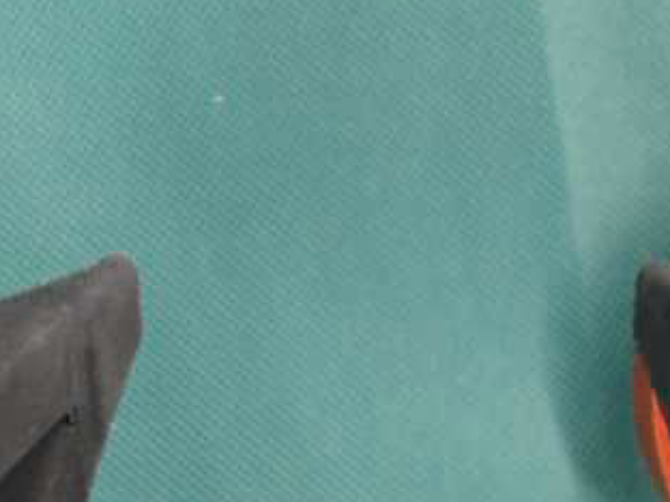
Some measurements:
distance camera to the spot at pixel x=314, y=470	0.235 m
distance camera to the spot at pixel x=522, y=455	0.234 m
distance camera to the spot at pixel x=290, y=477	0.235 m
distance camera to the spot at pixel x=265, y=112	0.235 m
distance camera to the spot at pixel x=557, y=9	0.234 m
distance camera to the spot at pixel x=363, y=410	0.235 m
